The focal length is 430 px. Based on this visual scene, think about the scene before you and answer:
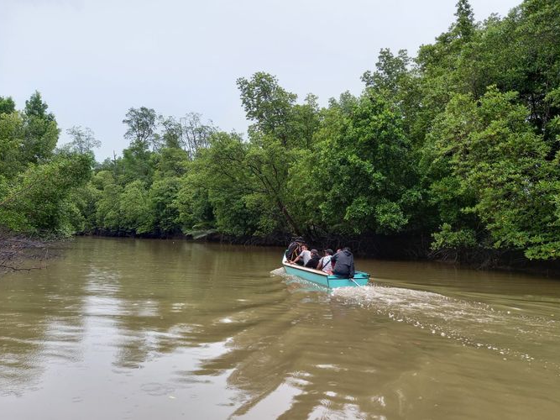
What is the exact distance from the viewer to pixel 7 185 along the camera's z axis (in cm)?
1861

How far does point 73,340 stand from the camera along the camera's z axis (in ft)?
19.3

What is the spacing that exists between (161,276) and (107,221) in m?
49.5

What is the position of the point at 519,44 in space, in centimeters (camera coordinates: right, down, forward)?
(984, -678, 1721)

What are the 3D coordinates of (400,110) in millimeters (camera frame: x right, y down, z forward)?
(6958, -5722, 24261)

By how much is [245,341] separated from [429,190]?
725 inches

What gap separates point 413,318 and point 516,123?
11617mm

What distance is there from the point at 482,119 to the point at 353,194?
805 cm

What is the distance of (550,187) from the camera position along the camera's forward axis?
13.5 metres

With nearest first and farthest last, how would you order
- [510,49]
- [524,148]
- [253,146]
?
[524,148] < [510,49] < [253,146]

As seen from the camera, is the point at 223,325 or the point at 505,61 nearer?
the point at 223,325

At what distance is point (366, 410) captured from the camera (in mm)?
3675

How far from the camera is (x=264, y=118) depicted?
3480 centimetres

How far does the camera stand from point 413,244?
2491cm

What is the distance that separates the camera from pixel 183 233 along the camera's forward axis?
54.8m

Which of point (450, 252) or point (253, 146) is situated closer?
point (450, 252)

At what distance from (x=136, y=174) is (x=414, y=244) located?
48463mm

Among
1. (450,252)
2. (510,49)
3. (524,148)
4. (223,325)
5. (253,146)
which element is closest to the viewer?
(223,325)

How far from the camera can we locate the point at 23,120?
28.8m

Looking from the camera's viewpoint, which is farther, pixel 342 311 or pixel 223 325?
pixel 342 311

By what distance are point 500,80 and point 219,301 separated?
15630 millimetres

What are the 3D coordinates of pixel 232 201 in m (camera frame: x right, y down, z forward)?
(-4.09, -0.77, 37.29)

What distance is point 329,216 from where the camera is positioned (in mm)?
24521
